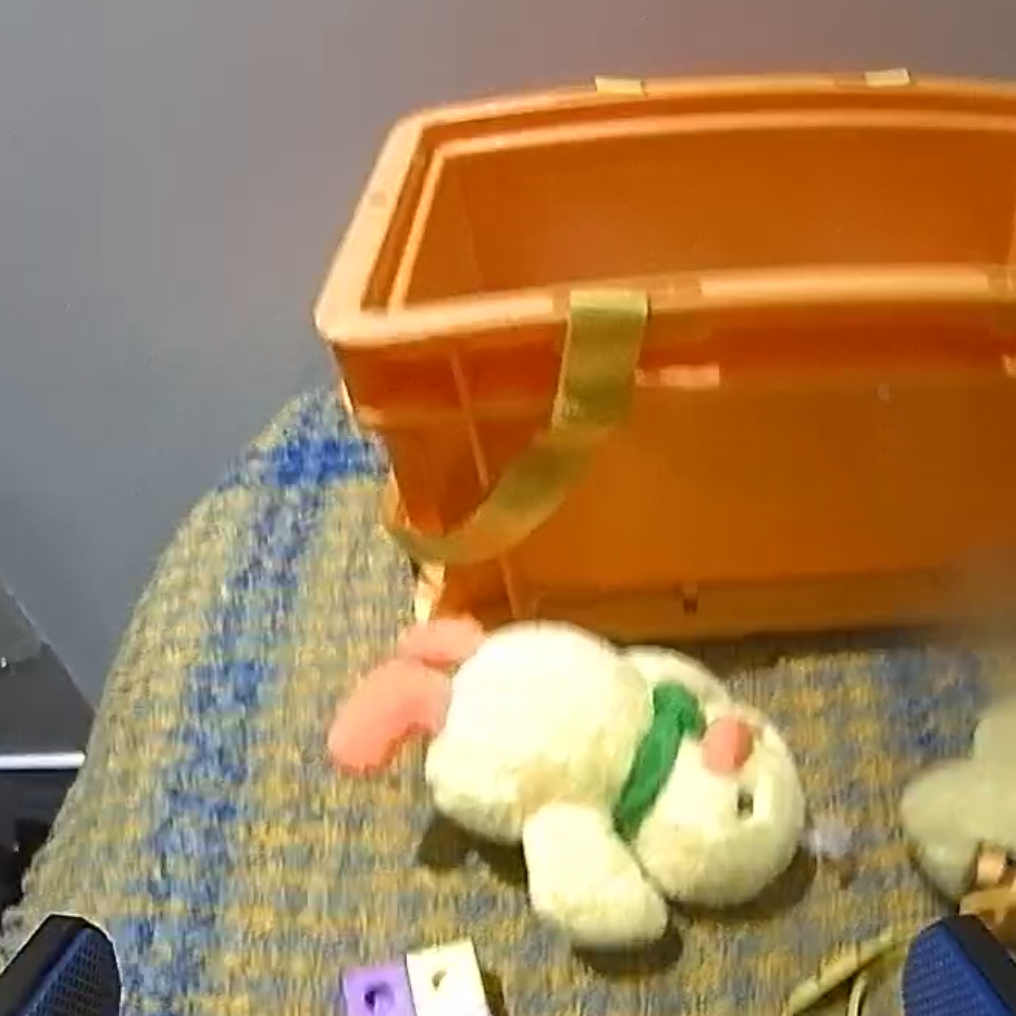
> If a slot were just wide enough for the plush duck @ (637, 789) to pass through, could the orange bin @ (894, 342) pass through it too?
No.
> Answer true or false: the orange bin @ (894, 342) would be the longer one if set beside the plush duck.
True.
